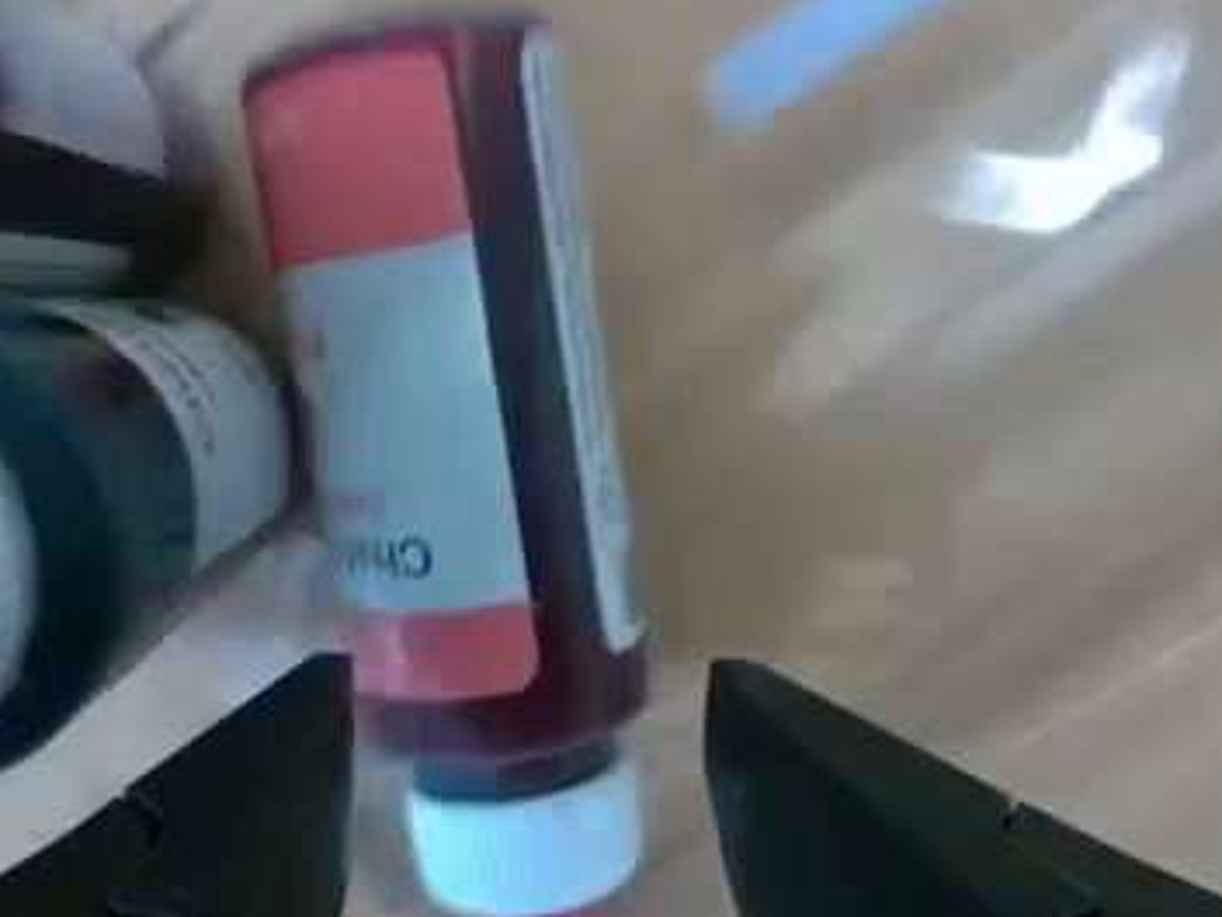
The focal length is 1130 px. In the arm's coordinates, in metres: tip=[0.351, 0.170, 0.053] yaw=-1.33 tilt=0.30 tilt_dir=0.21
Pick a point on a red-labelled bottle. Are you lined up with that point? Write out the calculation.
Red-labelled bottle: pixel (459, 439)
Spot straight below the gripper: (549, 707)
Offset right in the image ≈ -0.009 m
Offset up in the image ≈ 0.027 m
Image right, in the arm's axes = (cos(yaw), sin(yaw)) = (cos(-1.33), sin(-1.33)) = (0.238, -0.971)
Image up, in the arm's axes = (-sin(yaw), cos(yaw)) = (0.971, 0.238)
Move = offset right × image right + offset up × image up = -0.009 × (0.238, -0.971) + 0.027 × (0.971, 0.238) = (0.024, 0.015) m
Target = tip + move = (0.351, 0.170) + (0.024, 0.015) = (0.375, 0.185) m
Distance to move = √(0.024² + 0.015²) = 0.028 m
Lined up (within 0.02 m)? 0.028 ≥ 0.02, so no
